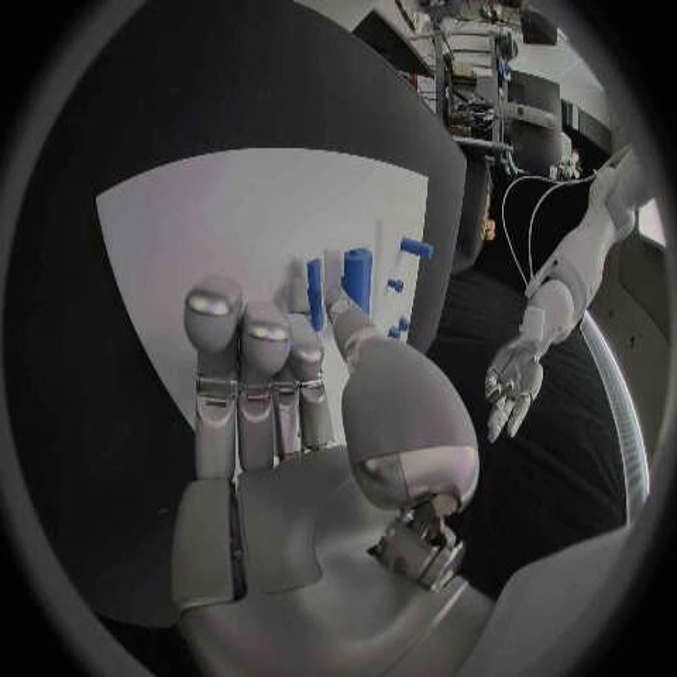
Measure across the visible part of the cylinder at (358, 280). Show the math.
Physical span: about 2.5 cm
Endpoints: (343, 279), (371, 281)
Span in the image = sqrt((371 - 343)^2 + (281 - 279)^2) = 28 px
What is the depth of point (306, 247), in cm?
14.0
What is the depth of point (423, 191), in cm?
25.8
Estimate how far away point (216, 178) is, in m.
0.08
